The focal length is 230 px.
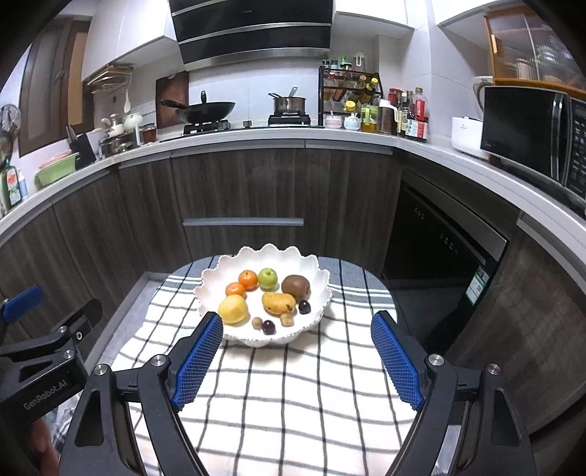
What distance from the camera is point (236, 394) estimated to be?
0.31 m

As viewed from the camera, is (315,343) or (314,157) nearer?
(315,343)

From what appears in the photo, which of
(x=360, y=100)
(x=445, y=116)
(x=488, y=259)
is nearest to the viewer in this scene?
(x=488, y=259)

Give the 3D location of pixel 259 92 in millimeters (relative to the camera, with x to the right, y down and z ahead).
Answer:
(-226, -981, 1131)

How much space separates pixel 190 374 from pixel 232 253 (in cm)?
106.0

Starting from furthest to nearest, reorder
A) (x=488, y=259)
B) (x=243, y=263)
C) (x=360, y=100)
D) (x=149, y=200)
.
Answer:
1. (x=360, y=100)
2. (x=149, y=200)
3. (x=243, y=263)
4. (x=488, y=259)

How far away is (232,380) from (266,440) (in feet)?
0.41

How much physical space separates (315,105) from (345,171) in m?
0.66

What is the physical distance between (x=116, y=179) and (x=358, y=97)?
54.22 inches

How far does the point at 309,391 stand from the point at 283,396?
0.04 meters

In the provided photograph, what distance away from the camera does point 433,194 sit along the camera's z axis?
587mm

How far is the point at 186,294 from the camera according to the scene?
509 millimetres

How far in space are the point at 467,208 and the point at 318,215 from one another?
2.083ft

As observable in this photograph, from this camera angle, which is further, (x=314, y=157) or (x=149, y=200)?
(x=149, y=200)

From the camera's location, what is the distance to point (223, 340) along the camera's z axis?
16.07 inches

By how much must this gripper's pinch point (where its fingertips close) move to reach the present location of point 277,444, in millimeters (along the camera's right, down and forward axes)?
(-29, 243, 110)

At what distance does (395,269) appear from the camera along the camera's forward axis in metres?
0.92

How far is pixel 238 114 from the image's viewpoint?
1207mm

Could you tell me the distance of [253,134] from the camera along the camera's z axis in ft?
2.53

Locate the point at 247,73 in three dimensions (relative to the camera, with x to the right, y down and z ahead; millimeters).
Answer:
(-301, -1100, 1053)

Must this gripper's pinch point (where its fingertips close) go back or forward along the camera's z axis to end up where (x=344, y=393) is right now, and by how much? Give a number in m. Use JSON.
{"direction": "forward", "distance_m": 0.186}

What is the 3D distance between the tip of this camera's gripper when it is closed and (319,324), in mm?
339

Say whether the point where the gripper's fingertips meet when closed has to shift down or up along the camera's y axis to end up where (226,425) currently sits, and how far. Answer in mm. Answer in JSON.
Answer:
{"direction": "down", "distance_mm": 230}

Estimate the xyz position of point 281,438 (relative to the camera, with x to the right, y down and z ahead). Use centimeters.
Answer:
(-2.2, 27.5, 24.8)

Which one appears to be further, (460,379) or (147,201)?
(147,201)

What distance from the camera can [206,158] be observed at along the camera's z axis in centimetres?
83.9

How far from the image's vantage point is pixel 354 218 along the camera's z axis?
974mm
